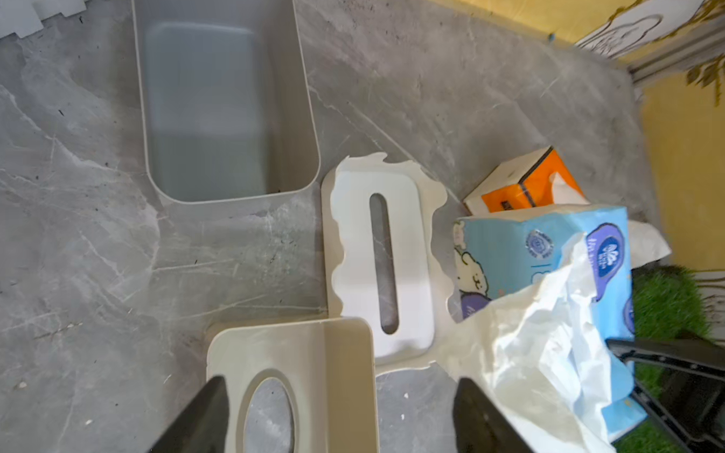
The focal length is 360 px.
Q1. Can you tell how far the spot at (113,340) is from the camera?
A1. around 0.268 meters

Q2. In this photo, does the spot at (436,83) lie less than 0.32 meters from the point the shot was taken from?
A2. no

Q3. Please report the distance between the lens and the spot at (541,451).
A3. around 0.160 meters

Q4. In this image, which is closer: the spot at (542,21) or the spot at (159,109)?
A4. the spot at (159,109)

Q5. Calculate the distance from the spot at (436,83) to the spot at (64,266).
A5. around 0.430 meters

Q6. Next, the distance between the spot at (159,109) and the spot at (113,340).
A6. around 0.183 meters

